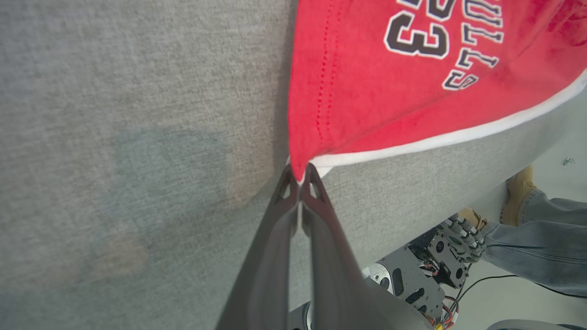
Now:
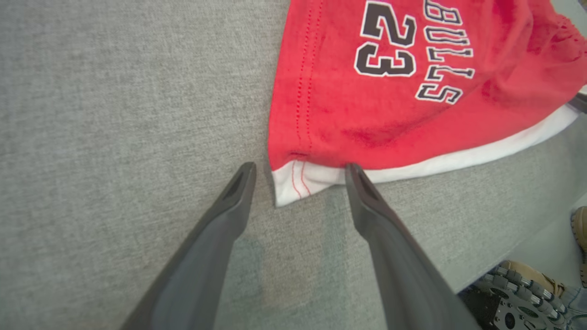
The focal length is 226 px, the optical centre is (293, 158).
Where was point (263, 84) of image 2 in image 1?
[266, 46]
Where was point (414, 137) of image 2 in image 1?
[414, 117]
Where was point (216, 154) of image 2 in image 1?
[213, 133]
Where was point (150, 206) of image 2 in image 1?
[146, 190]
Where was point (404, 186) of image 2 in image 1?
[393, 162]
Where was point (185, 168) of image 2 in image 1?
[180, 150]
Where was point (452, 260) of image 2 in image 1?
[416, 221]
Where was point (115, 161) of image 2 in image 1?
[97, 143]
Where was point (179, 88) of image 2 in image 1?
[164, 48]
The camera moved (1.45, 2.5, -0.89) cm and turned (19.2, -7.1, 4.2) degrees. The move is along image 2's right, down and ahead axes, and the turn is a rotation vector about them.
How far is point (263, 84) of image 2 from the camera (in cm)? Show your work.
In image 1: (266, 46)
Lens distortion: small
Corrected for the turn = (266, 46) rotated by (-19.2, 7.1, -4.2) degrees = (291, 131)
Shift in y = 131 - 84 = 47 px
Pixels from centre = 131 - 158 = -27 px
Depth = (focal length * move down - pixels from centre * move ahead) / shift = (226 * 2.5 - (-27) * (-0.89)) / 47 = (565 - 24.03) / 47 = 540.97 / 47 = 11.5 cm
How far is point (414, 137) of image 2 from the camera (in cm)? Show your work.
In image 1: (414, 117)
Lens distortion: small
Corrected for the turn = (414, 117) rotated by (-19.2, 7.1, -4.2) degrees = (450, 183)
Shift in y = 183 - 137 = 46 px
Pixels from centre = 183 - 158 = 25 px
Depth = (focal length * move down - pixels from centre * move ahead) / shift = (226 * 2.5 - 25 * (-0.89)) / 46 = (565 - (-22.25)) / 46 = 587.25 / 46 = 12.8 cm
